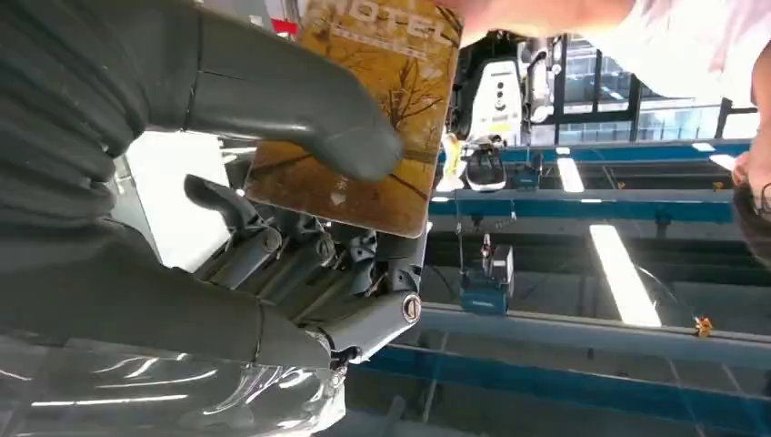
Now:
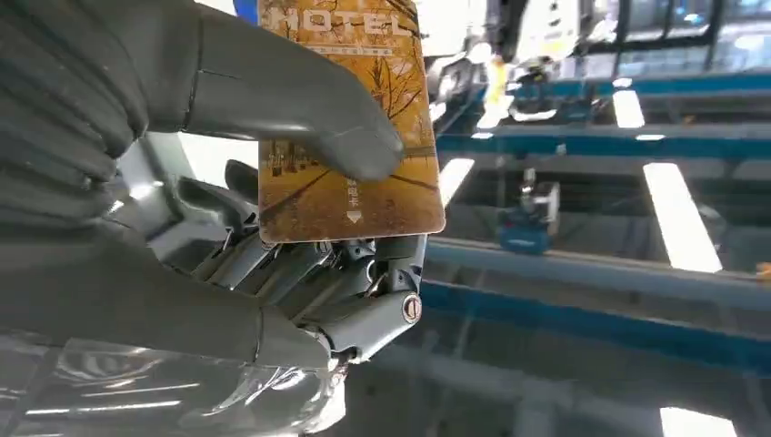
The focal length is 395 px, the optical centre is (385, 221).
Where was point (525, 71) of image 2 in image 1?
[477, 147]
